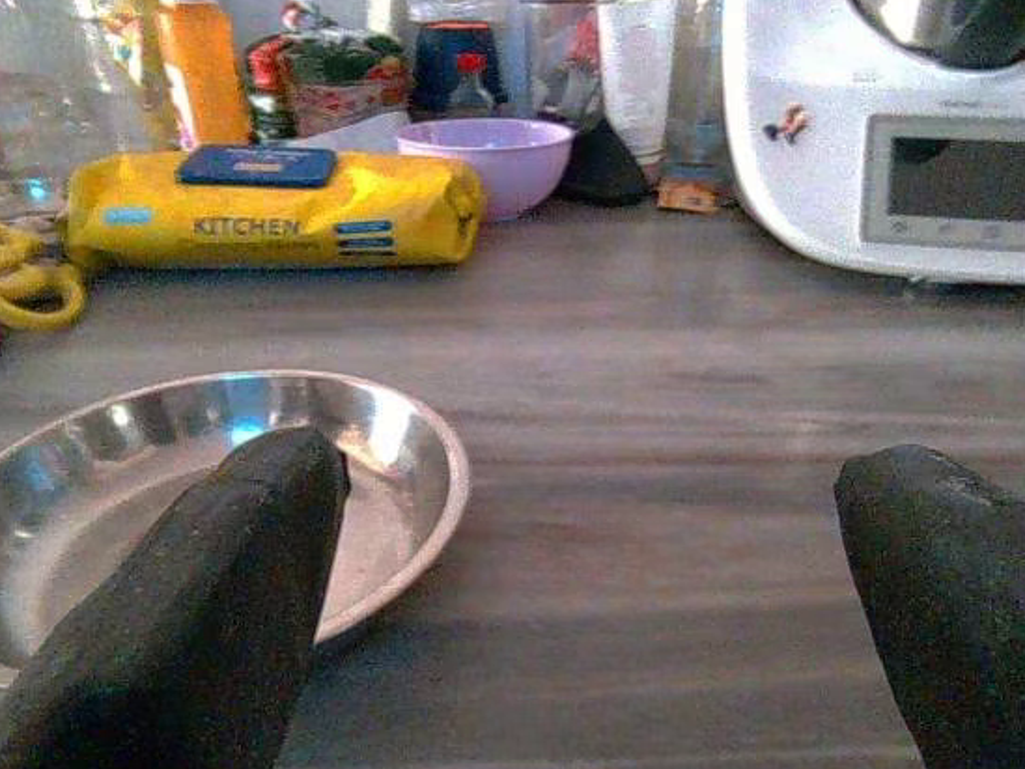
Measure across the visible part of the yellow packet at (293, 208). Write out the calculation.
Actual span ≈ 24.4 cm
Endpoints: (65, 211), (483, 206)
Span in pixels = √((483 - 65)² + (211 - 206)²) = 418 px
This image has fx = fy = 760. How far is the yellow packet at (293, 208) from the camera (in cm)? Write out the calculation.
Depth = focal length × actual span / span in pixels = 760 × 24.4 / 418 = 44.4 cm
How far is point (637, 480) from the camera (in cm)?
27.9
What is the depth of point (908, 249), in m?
0.429
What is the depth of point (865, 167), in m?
0.444
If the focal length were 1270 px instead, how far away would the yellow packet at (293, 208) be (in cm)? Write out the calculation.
Depth = focal length × actual span / span in pixels = 1270 × 24.4 / 418 = 74.1 cm
